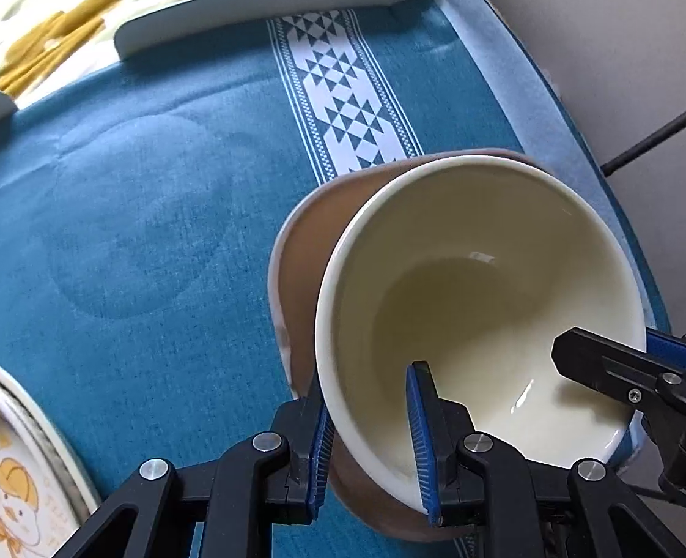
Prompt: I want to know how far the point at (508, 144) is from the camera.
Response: 25.0 cm

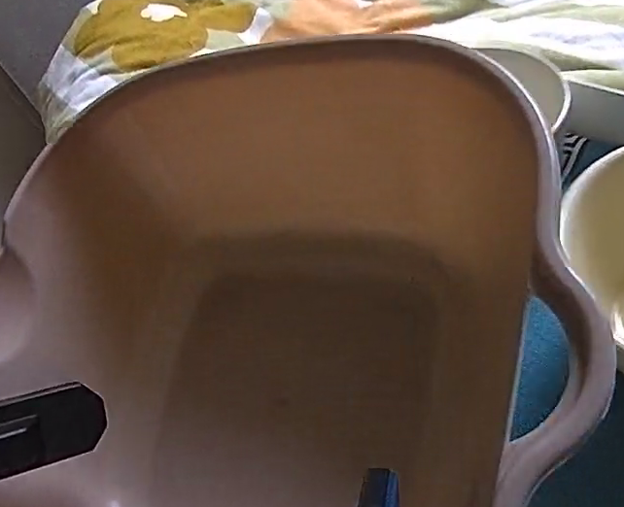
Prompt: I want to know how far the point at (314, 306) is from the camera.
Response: 18.5 cm

